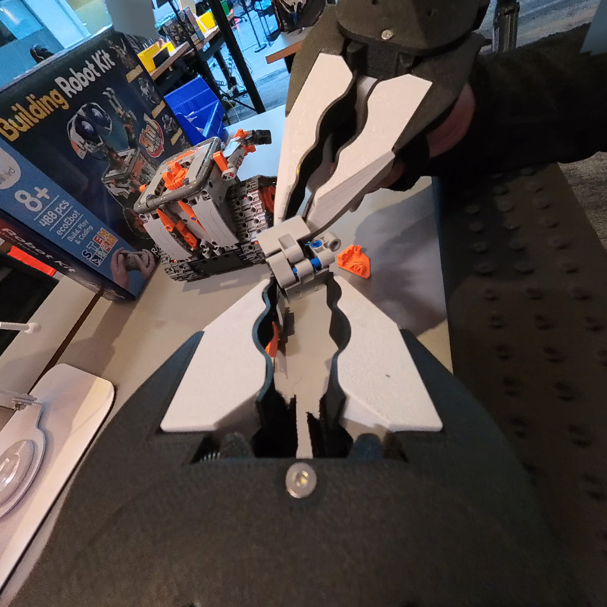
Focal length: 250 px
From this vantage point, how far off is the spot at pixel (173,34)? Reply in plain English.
The spot at pixel (173,34) has a depth from the camera of 87 in.
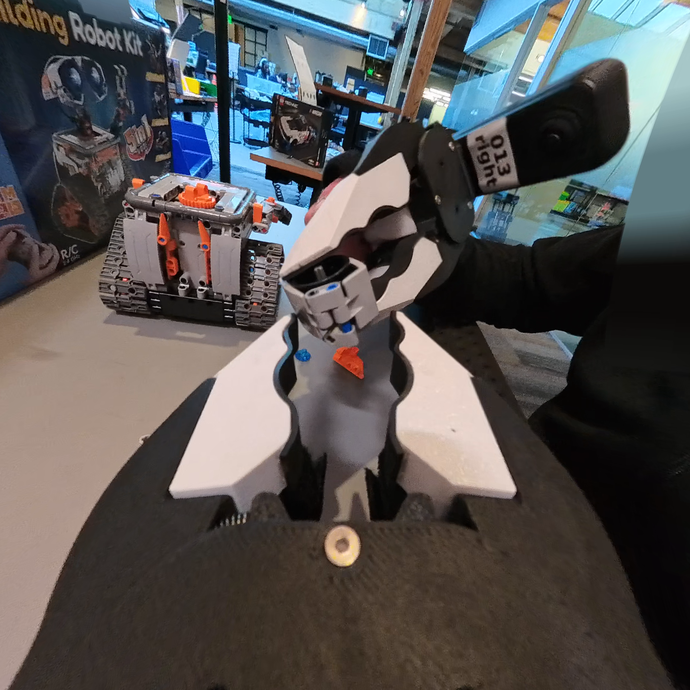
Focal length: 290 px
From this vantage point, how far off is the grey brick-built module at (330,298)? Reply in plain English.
The grey brick-built module at (330,298) has a depth from the camera of 5 in.
